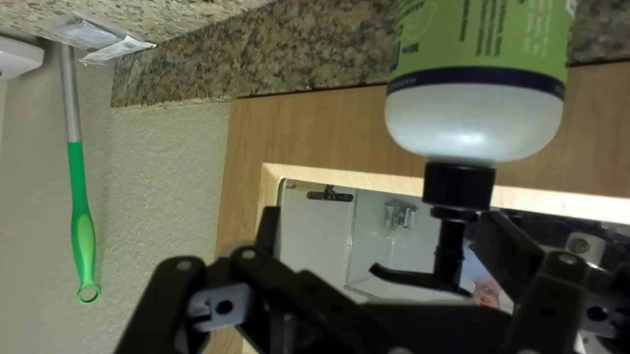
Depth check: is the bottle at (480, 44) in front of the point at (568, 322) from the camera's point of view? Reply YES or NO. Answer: NO
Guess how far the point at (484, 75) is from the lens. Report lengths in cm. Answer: 12.3 cm
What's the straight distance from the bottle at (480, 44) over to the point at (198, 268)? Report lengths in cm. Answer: 11.6 cm
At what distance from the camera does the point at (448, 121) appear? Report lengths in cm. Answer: 13.2 cm
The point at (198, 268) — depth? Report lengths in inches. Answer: 4.2 in
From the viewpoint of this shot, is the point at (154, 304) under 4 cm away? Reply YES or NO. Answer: NO
